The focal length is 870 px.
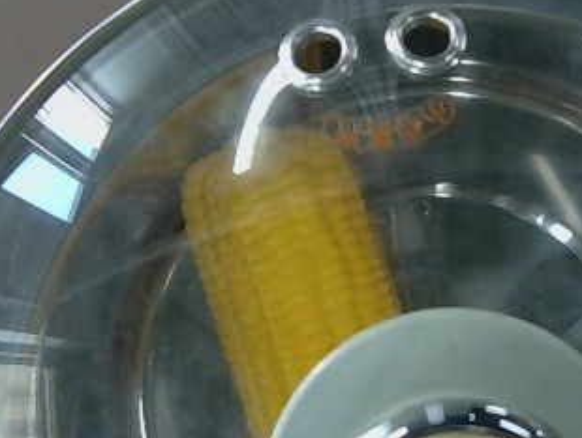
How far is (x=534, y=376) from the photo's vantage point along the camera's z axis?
0.149 m

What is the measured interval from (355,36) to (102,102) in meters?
0.059

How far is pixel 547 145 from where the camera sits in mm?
214

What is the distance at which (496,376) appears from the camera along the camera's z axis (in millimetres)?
149

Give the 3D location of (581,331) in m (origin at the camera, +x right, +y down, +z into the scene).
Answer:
(0.078, 0.030, 0.227)

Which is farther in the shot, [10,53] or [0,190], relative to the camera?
[10,53]

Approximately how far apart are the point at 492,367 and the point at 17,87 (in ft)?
0.806

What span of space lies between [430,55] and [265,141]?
0.046 meters

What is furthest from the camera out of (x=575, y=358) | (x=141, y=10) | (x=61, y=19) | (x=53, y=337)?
(x=61, y=19)

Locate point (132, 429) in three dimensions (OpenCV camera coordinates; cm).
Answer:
(-4.1, 5.5, 23.2)

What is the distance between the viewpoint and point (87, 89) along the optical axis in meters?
0.193

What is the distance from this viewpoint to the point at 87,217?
8.30 inches

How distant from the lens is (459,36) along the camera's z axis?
0.656 feet

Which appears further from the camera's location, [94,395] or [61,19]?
[61,19]

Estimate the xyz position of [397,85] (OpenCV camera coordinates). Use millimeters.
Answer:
(26, -33, 211)

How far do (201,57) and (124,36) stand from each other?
18 millimetres

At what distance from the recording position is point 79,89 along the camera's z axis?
193 millimetres

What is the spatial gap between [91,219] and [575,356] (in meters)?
0.117

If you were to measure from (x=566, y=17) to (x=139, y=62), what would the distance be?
95 mm

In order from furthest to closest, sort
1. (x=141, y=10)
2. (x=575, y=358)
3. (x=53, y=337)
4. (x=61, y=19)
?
(x=61, y=19) → (x=53, y=337) → (x=141, y=10) → (x=575, y=358)

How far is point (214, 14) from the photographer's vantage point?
0.193 m

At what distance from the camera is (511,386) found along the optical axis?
14.8 cm

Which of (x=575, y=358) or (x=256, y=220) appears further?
(x=256, y=220)
